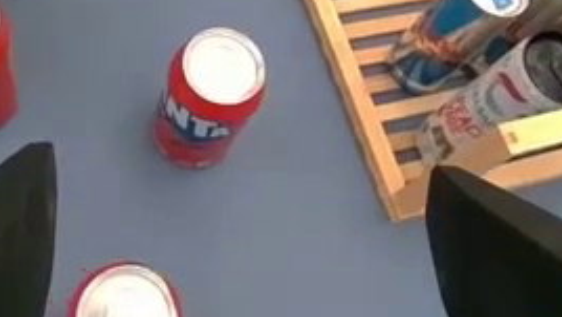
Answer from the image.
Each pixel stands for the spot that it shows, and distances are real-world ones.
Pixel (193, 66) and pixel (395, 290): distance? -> 24.3 cm
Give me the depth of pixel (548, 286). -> 9.0 cm
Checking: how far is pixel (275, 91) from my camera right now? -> 57.8 cm
